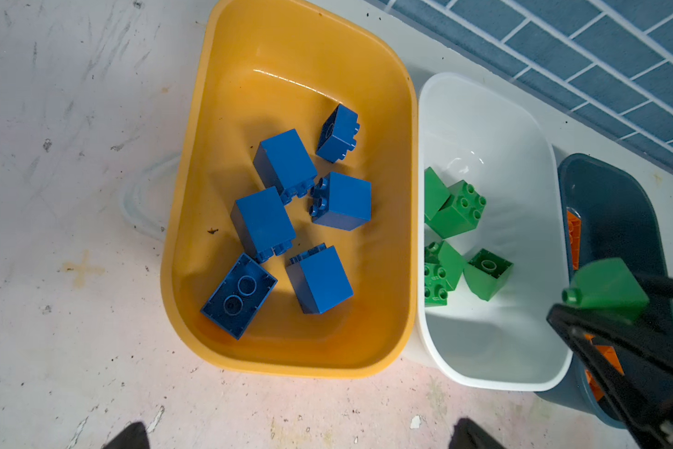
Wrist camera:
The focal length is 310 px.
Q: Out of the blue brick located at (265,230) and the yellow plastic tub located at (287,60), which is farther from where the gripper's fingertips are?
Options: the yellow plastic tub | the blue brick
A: the yellow plastic tub
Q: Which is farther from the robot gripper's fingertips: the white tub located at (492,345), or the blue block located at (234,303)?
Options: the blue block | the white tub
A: the white tub
